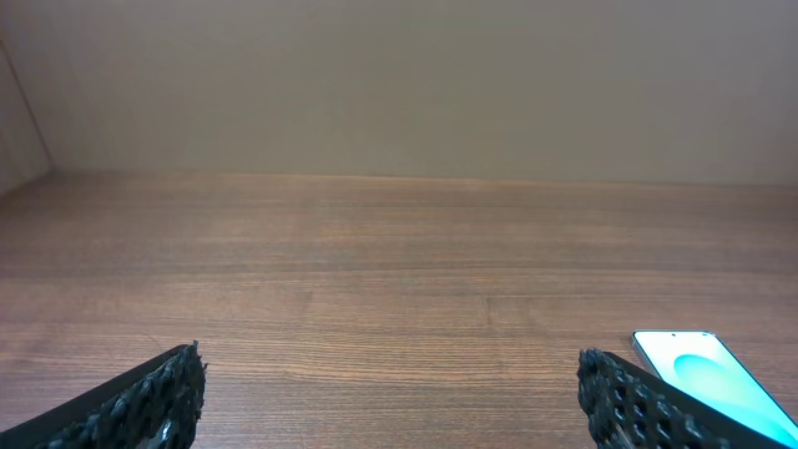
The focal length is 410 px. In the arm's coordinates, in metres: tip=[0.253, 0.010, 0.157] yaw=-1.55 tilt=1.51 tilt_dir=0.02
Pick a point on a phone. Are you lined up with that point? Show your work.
Phone: pixel (698, 367)
Spot straight below the gripper: below the image
Offset right in the image ~ 0.232 m
Offset up in the image ~ 0.147 m
Image right, in the arm's axes = (cos(yaw), sin(yaw)) = (cos(-1.55), sin(-1.55)) = (0.021, -1.000)
Image up, in the arm's axes = (-sin(yaw), cos(yaw)) = (1.000, 0.021)
Move = offset right * image right + offset up * image up = 0.232 * (0.021, -1.000) + 0.147 * (1.000, 0.021) = (0.152, -0.229) m
Target = tip + move = (0.253, 0.010) + (0.152, -0.229) = (0.405, -0.219) m
Length of the move = sqrt(0.152**2 + (-0.229)**2) = 0.275 m
Lined up (within 0.02 m)? 0.275 >= 0.02, so no
